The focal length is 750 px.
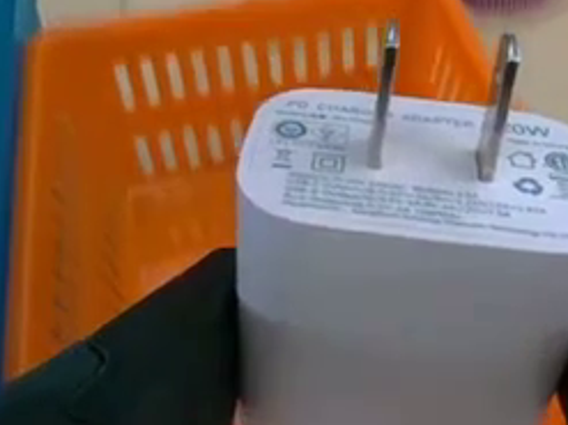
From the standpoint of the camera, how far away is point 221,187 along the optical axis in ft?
0.752

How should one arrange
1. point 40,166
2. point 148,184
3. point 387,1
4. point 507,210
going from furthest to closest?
point 148,184
point 387,1
point 40,166
point 507,210

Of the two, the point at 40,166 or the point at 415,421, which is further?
the point at 40,166

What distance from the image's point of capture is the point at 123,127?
0.691 feet

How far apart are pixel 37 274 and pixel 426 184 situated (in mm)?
101

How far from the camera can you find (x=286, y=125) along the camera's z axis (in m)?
0.084

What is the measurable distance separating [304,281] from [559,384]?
42 mm

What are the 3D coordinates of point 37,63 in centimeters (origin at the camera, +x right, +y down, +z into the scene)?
(-6.0, -3.7, 18.5)

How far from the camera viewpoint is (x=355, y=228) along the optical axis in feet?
0.244

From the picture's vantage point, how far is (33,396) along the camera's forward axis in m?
0.063

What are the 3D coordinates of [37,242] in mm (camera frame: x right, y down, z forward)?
(-51, 6, 158)

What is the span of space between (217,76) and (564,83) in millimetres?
123

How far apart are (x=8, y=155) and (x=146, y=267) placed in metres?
0.058

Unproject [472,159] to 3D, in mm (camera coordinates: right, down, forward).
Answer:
(21, -6, 81)

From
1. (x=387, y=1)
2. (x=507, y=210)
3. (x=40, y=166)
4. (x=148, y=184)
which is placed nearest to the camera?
(x=507, y=210)

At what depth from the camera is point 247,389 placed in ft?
0.259

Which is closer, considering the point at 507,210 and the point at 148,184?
the point at 507,210

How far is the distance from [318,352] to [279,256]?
1.5cm

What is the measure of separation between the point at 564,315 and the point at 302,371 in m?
0.030

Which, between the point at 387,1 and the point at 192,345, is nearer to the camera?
the point at 192,345

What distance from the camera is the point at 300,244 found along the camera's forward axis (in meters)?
0.077

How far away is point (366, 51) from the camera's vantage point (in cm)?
21.0

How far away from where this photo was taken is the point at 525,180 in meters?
0.079
